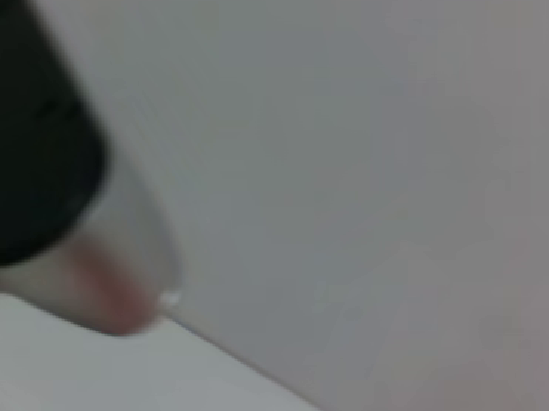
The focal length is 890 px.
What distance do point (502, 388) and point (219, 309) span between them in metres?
0.208

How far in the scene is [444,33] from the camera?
0.446 meters

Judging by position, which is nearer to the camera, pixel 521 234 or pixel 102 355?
pixel 521 234

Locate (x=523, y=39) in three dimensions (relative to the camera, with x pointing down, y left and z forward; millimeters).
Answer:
(-78, -115, 423)

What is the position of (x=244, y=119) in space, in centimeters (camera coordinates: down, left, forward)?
(-5.3, 1.8, 54.8)

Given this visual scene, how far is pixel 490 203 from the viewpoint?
1.530 ft

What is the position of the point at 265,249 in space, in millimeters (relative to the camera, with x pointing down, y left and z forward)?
(28, 6, 581)

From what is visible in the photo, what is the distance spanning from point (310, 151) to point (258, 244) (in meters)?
0.086

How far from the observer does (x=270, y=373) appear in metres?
0.625

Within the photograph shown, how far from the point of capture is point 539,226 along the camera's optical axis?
454 millimetres

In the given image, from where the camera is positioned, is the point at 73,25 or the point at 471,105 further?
the point at 73,25

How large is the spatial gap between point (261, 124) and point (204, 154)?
2.23 inches

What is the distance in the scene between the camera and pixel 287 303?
58.7 centimetres

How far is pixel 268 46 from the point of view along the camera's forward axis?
0.516 metres

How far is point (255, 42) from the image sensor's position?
0.521 m

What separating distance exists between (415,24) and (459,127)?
0.188ft

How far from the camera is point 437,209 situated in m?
0.488

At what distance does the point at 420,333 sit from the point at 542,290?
8.5 cm

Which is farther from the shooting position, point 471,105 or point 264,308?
point 264,308

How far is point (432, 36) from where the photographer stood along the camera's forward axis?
0.450 metres

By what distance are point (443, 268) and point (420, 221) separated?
2.9 centimetres
